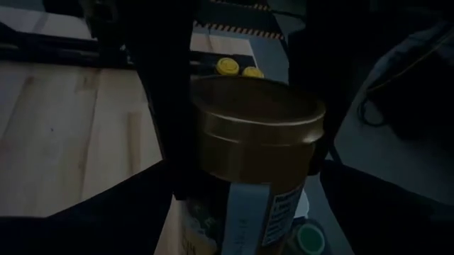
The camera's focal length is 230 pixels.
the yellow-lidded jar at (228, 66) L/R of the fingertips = left
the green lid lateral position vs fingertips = right: 11.3 centimetres
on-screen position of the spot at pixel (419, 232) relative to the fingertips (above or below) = below
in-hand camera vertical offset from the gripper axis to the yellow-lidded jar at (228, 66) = up: 0.4 centimetres
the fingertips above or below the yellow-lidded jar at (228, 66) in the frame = below
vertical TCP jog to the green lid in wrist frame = down: 22.0 centimetres
